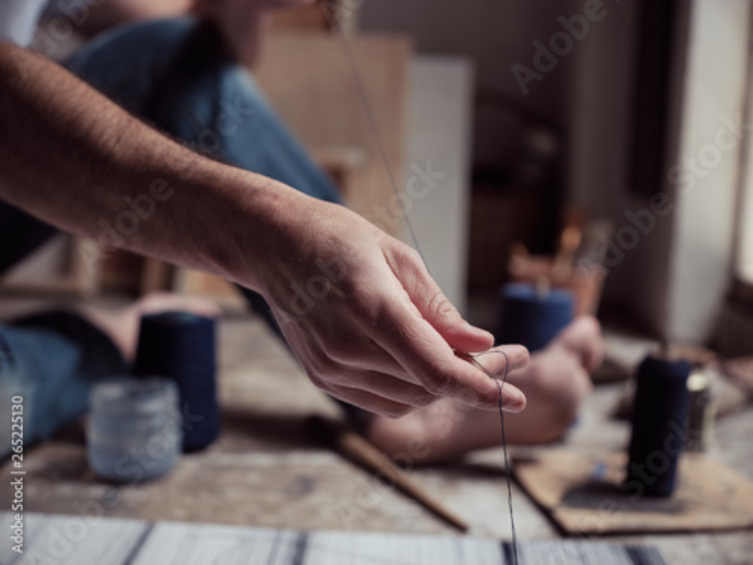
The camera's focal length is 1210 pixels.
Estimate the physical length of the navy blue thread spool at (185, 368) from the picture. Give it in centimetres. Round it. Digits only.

14

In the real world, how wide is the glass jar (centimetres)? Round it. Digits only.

9

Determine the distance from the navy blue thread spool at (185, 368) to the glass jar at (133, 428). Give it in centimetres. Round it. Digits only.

11

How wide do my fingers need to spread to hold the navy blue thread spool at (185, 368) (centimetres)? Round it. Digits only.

8

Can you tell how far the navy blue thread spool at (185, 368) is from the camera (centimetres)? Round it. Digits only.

123

